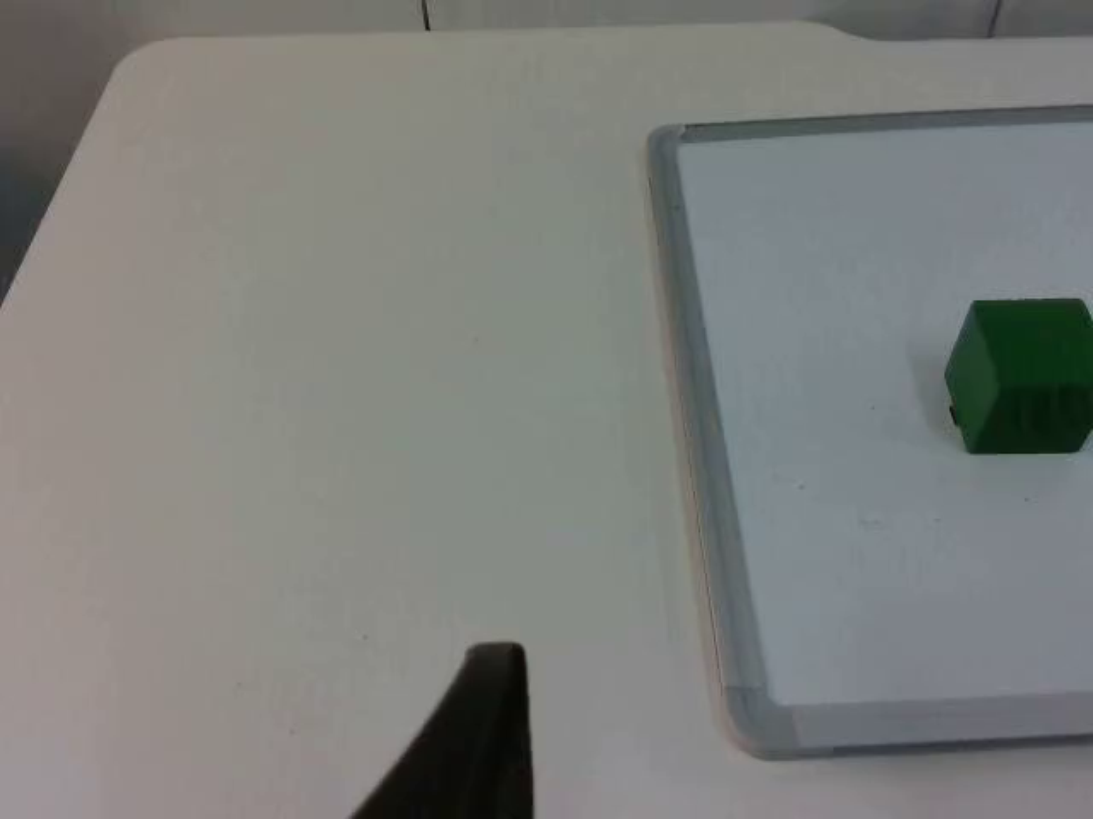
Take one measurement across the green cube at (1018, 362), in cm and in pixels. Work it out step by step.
Physical size ≈ 6.7 cm
Endpoints: (1018, 299), (1018, 453)
Size in the image = 453 − 299 = 154 px
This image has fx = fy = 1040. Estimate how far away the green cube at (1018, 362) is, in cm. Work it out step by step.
Depth = focal length × physical size / size in the image = 1040 × 6.7 / 154 = 45.2 cm
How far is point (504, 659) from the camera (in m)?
0.12
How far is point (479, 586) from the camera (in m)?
0.44
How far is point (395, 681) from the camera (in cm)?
41.1
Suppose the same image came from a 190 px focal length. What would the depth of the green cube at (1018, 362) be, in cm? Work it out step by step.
Depth = focal length × physical size / size in the image = 190 × 6.7 / 154 = 8.3 cm
